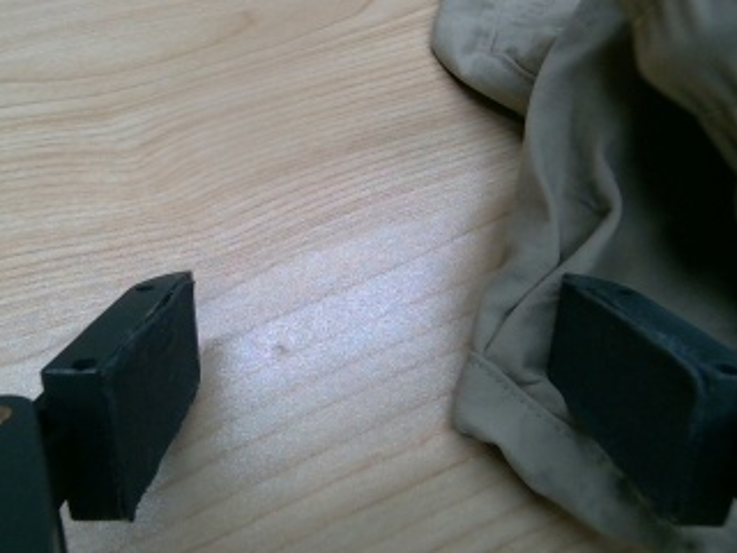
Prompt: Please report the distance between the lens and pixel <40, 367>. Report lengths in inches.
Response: 3.9 inches

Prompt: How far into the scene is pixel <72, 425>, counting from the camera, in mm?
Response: 60 millimetres

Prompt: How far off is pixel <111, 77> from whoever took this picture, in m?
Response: 0.144 metres

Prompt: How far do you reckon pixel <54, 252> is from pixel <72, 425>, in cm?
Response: 6.9 centimetres

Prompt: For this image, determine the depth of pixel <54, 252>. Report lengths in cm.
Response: 11.3 centimetres

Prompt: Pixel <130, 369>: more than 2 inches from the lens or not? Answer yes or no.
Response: Yes

